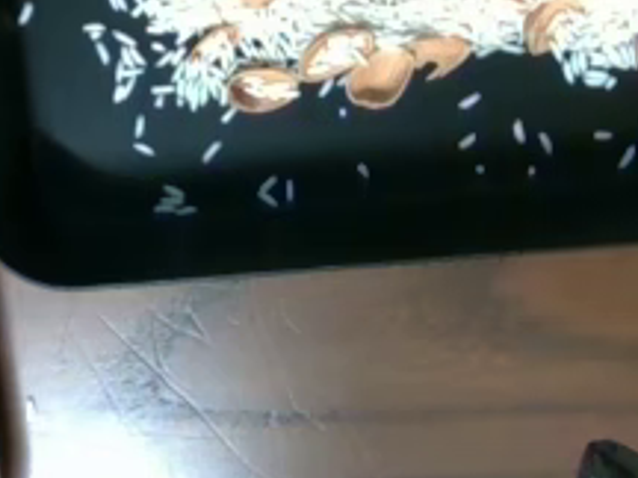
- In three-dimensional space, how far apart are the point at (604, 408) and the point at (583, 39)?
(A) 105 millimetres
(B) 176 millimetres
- A
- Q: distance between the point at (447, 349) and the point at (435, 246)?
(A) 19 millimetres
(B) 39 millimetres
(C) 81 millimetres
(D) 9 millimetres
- B
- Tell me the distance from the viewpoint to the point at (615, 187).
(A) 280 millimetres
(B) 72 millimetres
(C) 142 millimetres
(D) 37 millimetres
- A
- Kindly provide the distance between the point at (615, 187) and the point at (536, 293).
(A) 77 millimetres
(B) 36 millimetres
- B
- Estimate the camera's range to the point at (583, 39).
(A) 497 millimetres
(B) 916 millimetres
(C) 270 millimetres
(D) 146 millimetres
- C
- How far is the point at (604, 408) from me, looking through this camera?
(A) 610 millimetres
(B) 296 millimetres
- B
